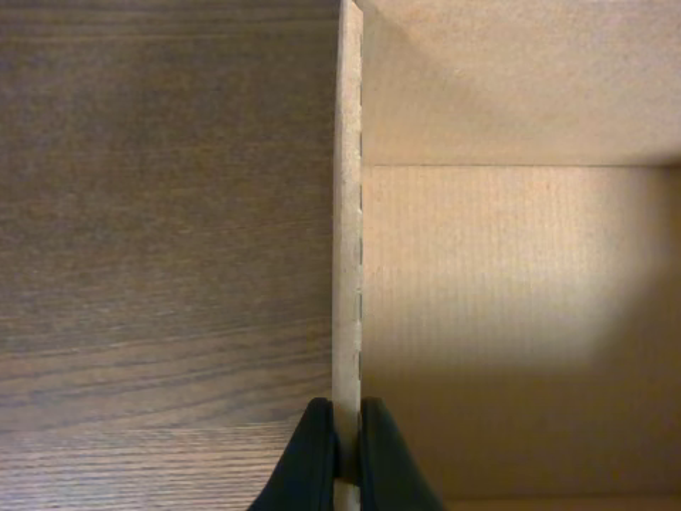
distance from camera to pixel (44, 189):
202 millimeters
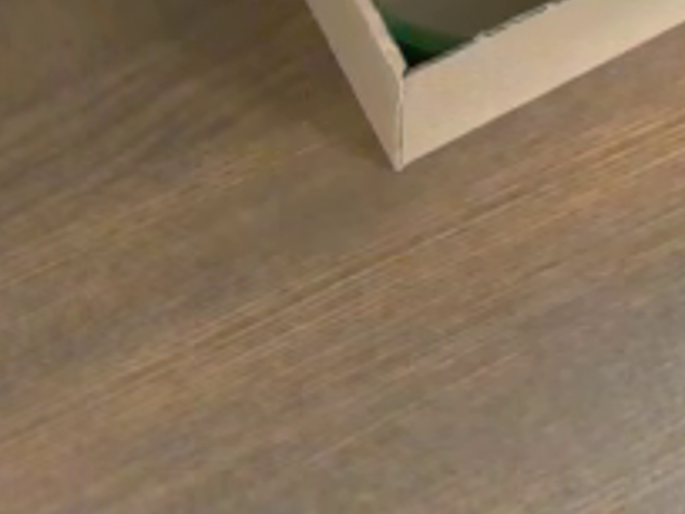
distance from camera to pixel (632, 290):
351 millimeters
